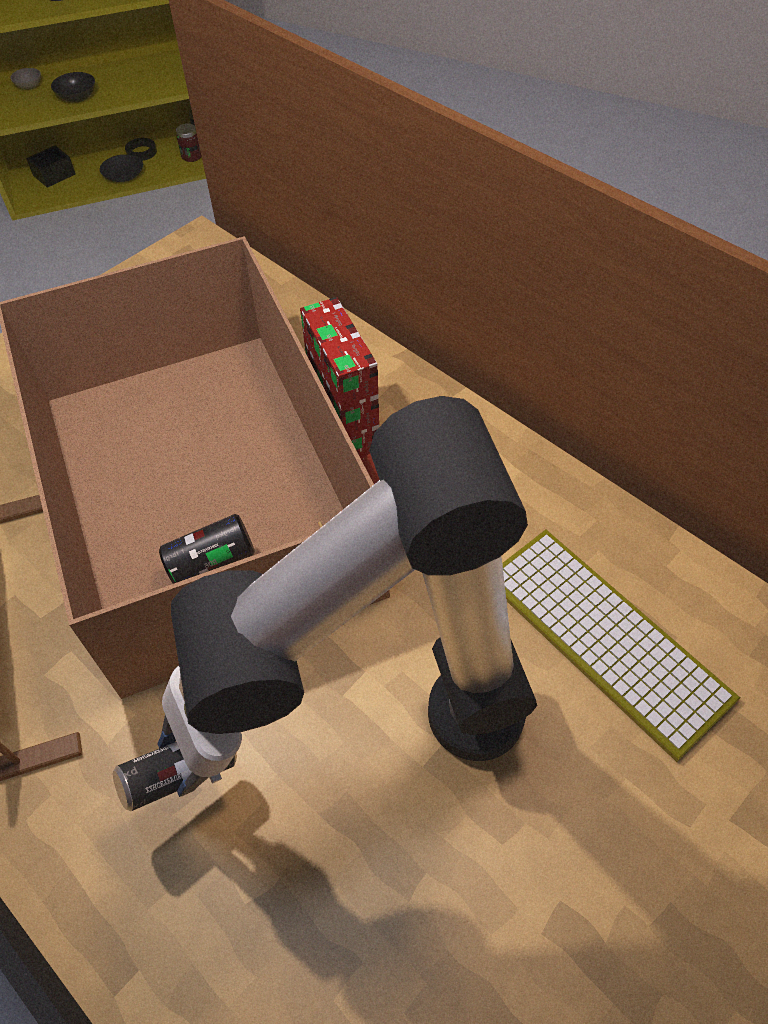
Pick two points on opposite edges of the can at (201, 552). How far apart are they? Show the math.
Real size ~ 12.4 cm
Endpoints: (164, 568), (247, 533)
Size in pixels = sqrt((247 - 164)**2 + (568 - 533)**2) = 90 px
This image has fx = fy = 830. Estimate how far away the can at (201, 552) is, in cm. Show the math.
Distance = focal length * real size / size in pixels = 830 * 12.4 / 90 = 114.4 cm
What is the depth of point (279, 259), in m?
1.719
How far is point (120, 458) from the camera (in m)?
1.380
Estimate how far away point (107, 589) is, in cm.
123.8
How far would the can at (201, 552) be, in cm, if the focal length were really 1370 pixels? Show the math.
Distance = focal length * real size / size in pixels = 1370 * 12.4 / 90 = 188.8 cm
